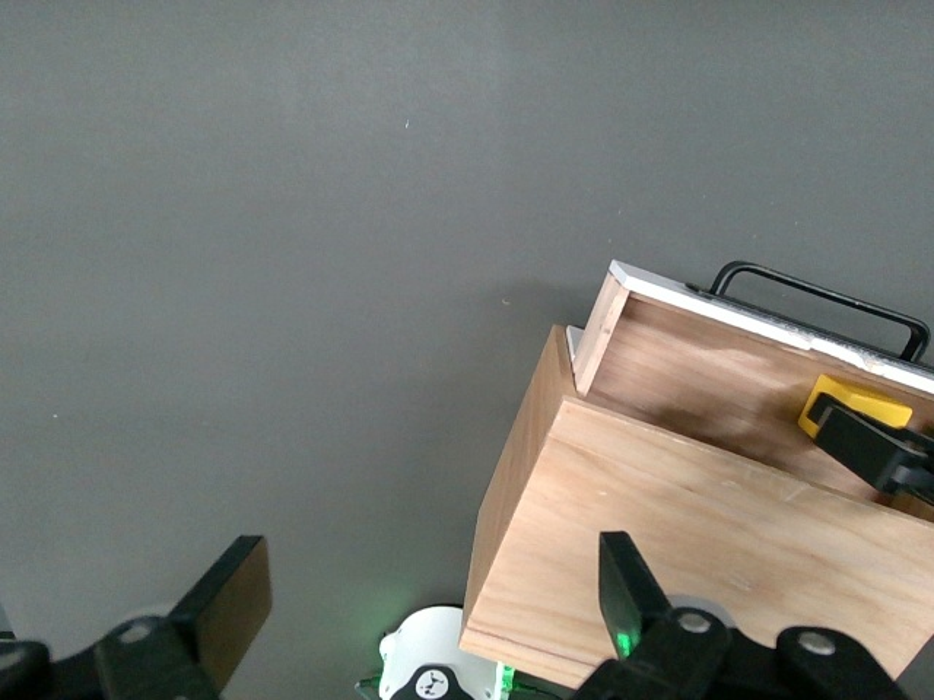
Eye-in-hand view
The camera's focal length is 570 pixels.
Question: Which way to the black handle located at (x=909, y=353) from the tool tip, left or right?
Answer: right

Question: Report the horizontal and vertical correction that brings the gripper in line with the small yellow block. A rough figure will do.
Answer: 307 millimetres right, 6 millimetres up

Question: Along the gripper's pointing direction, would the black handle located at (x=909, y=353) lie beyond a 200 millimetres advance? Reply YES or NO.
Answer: YES

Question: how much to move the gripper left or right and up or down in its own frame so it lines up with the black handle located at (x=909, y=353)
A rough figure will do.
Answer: 348 millimetres right, 40 millimetres up

